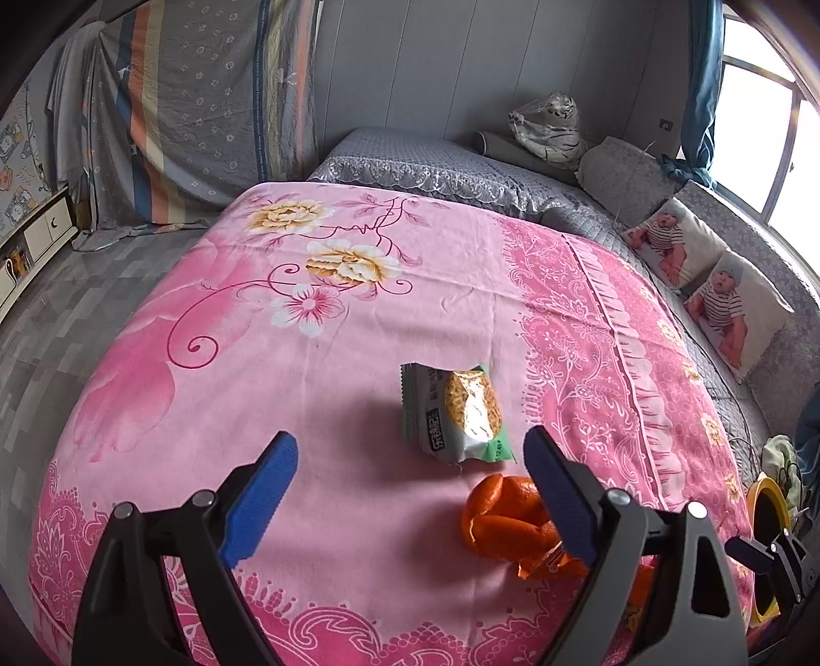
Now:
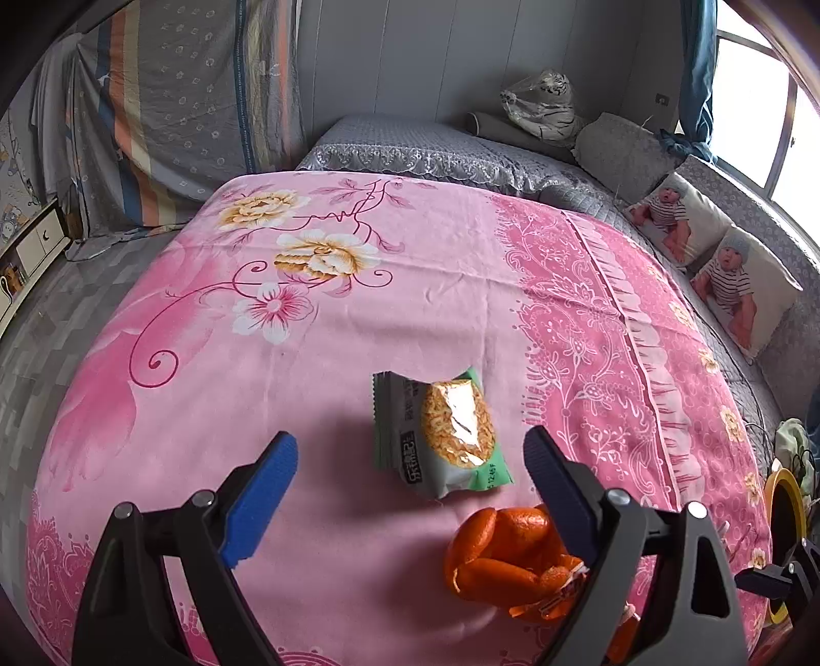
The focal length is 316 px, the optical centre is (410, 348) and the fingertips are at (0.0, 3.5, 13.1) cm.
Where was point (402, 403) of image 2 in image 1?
[427, 387]
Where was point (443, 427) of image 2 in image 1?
[462, 405]
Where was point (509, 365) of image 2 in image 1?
[511, 365]
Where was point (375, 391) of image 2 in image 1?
[403, 378]
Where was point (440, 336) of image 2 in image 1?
[454, 338]
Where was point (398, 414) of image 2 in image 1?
[424, 395]
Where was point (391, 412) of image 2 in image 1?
[417, 395]
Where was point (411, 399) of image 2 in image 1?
[436, 383]
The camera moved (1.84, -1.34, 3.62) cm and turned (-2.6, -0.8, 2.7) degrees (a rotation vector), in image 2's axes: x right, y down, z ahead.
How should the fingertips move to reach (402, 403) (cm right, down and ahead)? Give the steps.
In image 1: (427, 387)
Lens distortion: small
With the camera's turn undone = (427, 387) rotated by (2.6, 0.8, -2.7) degrees = (433, 372)
Disparity in x = 433 - 402 = 31 px
Pixels from centre = 433 - 410 = 23 px
Depth = (focal length · move right - pixels from centre · move ahead) / disparity = (316 · 1.84 - 23 · 3.62) / 31 = (581.44 - 83.26) / 31 = 498.18 / 31 = 16.1 cm
Right of the camera = (x - centre x) · depth / focal length = (402 - 410) · 16.1 / 316 = -0.4 cm
Down from the camera = (y - centre y) · depth / focal length = (403 - 348) · 16.1 / 316 = 2.8 cm
Offset = (right, down, depth) - fingertips = (-0.4, 2.8, 16.1) - (0.0, 3.5, 13.1) = (-0.4, -0.7, 3.0) cm
Between the fingers? no
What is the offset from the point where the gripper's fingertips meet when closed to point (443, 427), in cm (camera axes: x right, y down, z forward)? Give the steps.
In image 1: (462, 405)
Lens distortion: small
With the camera's turn undone = (462, 405) rotated by (2.6, 0.8, -2.7) degrees = (468, 388)
Disparity in y = 388 - 427 = -39 px
Pixels from centre = 388 - 348 = 40 px
Depth = (focal length · move down - pixels from centre · move ahead) / disparity = (316 · (-1.34) - 40 · 3.62) / (-39) = (-423.44 - 144.8) / (-39) = -568.24 / (-39) = 14.6 cm
Right of the camera = (x - centre x) · depth / focal length = (443 - 410) · 14.6 / 316 = 1.5 cm
Down from the camera = (y - centre y) · depth / focal length = (427 - 348) · 14.6 / 316 = 3.6 cm
Offset = (right, down, depth) - fingertips = (1.5, 3.6, 14.6) - (0.0, 3.5, 13.1) = (1.5, 0.1, 1.5) cm
Between the fingers? maybe
